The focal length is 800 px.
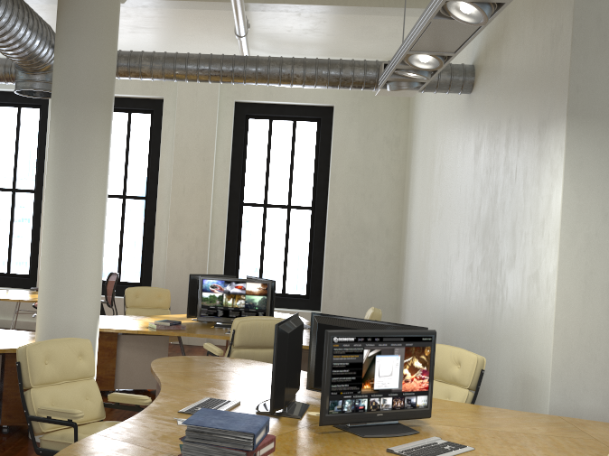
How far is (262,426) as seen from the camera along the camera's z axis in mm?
3391

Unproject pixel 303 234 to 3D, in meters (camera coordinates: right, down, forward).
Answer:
(-0.06, 0.16, 20.87)

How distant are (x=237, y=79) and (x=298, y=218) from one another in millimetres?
12072

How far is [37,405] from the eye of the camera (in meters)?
4.67

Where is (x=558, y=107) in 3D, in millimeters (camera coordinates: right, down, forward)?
(1838, -883, 6258)

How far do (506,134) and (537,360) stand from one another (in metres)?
2.20

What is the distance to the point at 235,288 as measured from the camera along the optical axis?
8910 millimetres

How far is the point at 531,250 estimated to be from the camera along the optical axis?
6645mm

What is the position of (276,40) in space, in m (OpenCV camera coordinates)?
(-0.39, -2.53, 10.87)

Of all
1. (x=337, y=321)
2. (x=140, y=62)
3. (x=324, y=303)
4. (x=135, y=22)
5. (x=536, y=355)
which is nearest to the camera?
(x=337, y=321)

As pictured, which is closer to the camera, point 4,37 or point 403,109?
point 4,37

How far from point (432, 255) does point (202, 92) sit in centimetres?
459

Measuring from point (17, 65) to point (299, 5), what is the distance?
3077mm

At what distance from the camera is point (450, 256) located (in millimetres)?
9458

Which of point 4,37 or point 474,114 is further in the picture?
point 474,114

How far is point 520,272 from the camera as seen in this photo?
688 centimetres

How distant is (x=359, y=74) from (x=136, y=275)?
39.2ft

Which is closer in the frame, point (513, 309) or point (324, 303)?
point (513, 309)

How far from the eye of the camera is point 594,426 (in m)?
5.23

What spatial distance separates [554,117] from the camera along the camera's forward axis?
6342mm

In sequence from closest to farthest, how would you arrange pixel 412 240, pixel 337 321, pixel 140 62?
pixel 337 321
pixel 140 62
pixel 412 240

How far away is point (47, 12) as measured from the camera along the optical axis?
32.0 feet

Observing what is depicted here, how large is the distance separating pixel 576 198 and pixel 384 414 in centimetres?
246
